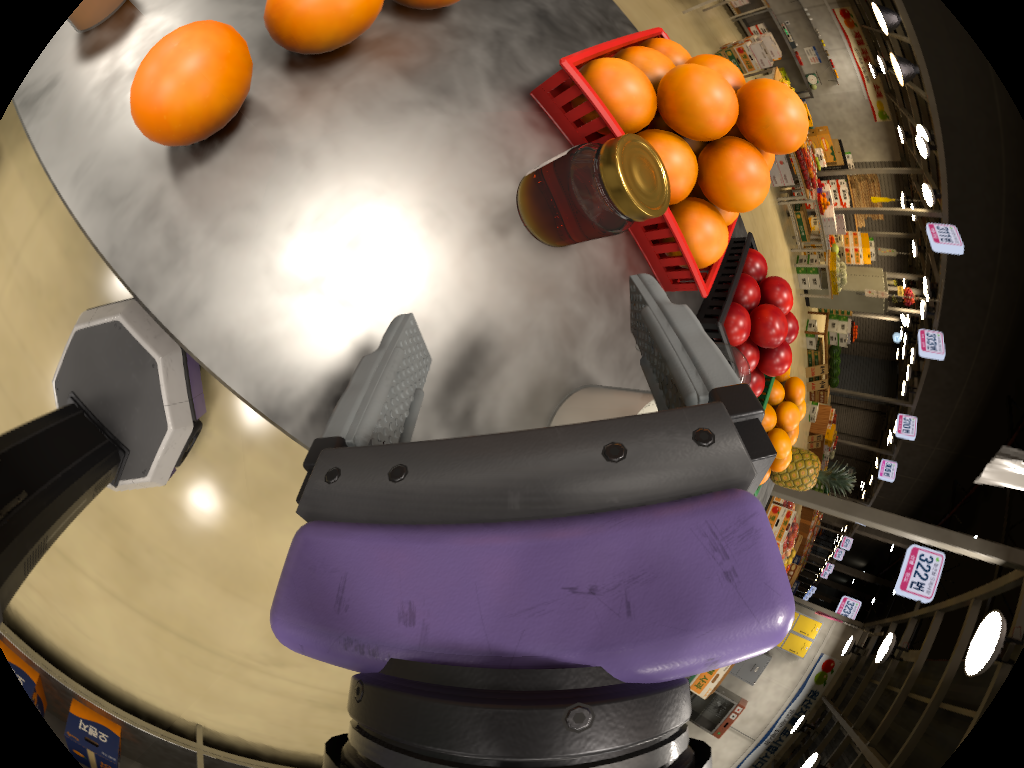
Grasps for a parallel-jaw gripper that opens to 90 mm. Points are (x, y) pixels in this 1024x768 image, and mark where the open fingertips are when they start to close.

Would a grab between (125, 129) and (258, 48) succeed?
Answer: Yes

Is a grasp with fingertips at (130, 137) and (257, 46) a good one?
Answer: Yes

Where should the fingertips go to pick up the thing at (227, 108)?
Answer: [[123, 134], [263, 52]]

